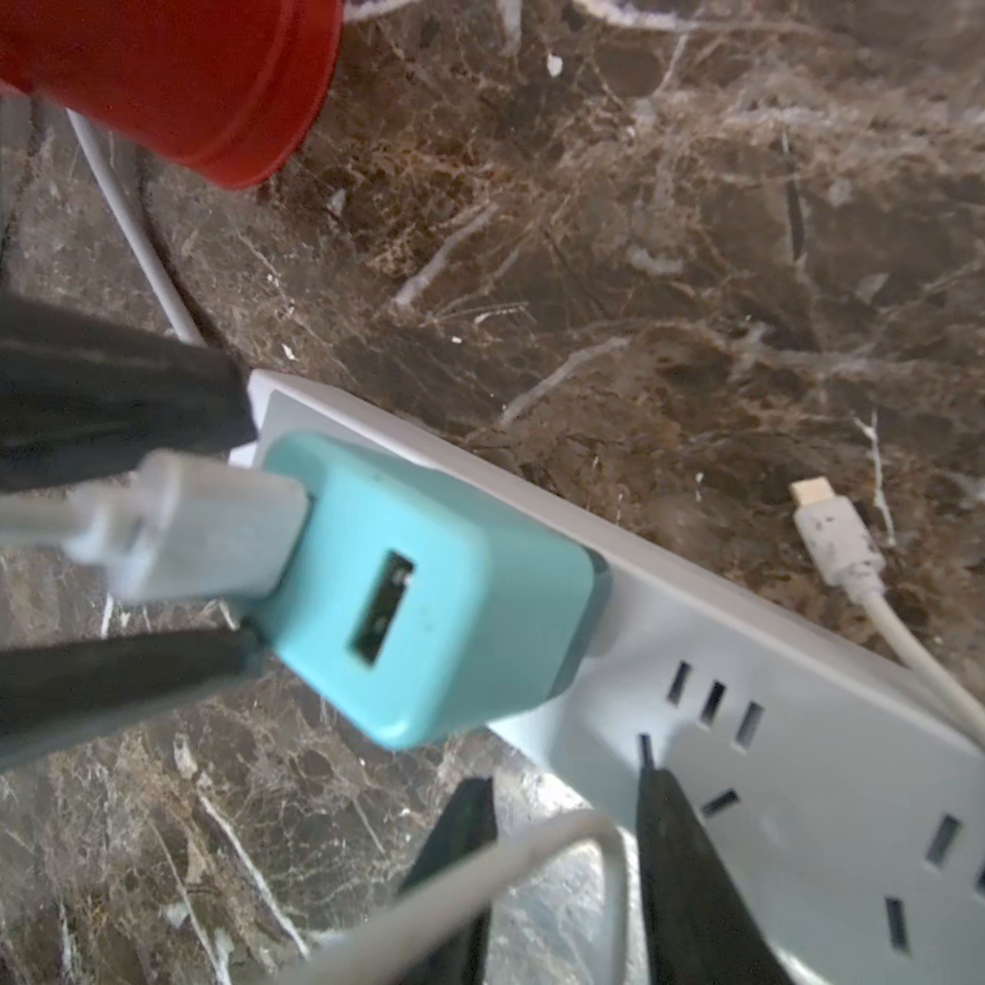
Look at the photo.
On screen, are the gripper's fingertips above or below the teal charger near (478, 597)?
below
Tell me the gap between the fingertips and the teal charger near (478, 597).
0.049 m
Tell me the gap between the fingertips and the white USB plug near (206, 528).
0.071 m
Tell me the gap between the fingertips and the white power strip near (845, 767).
0.045 m
